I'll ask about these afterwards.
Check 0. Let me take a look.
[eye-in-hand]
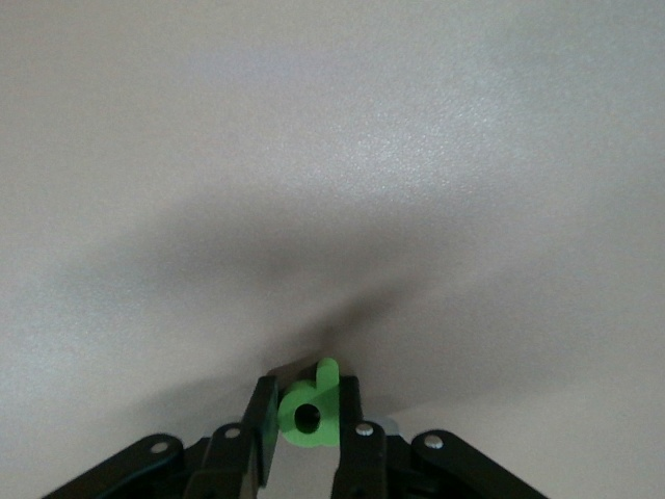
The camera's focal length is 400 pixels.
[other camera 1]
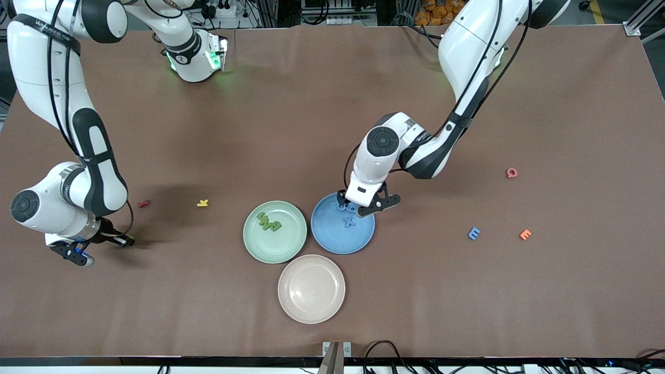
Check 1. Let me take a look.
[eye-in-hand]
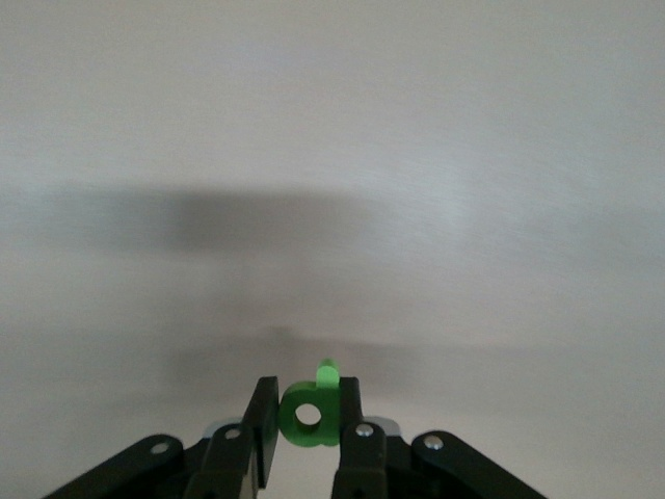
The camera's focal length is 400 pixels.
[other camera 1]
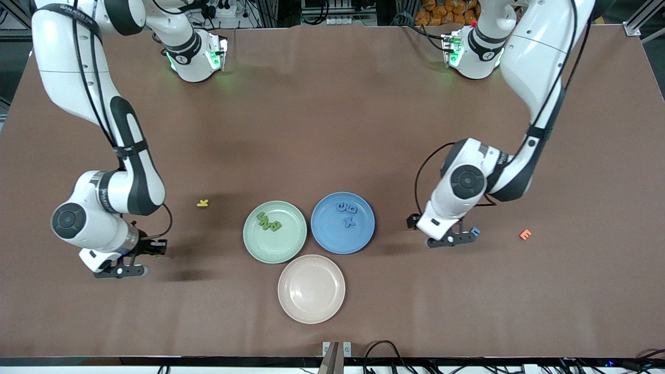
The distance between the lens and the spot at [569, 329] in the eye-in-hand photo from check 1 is 8.2 inches.
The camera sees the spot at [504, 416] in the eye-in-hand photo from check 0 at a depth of 6.1 inches.
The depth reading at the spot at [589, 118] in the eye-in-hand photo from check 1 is 7.8 inches.
